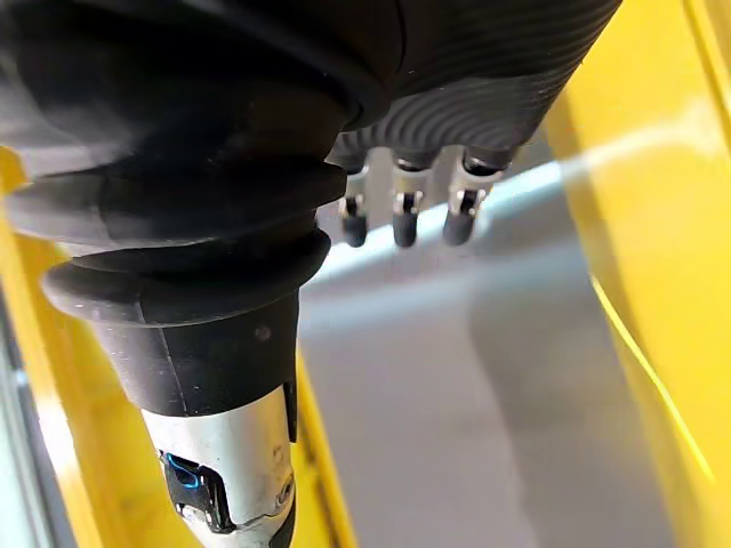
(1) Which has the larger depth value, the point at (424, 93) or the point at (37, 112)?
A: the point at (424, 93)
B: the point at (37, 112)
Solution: A
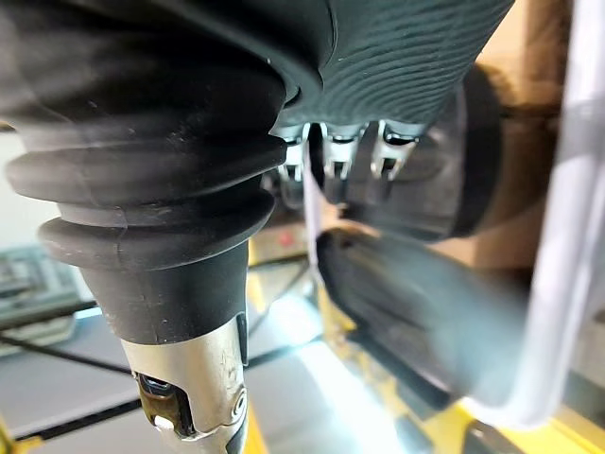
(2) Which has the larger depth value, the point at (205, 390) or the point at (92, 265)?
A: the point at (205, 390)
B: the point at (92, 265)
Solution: A
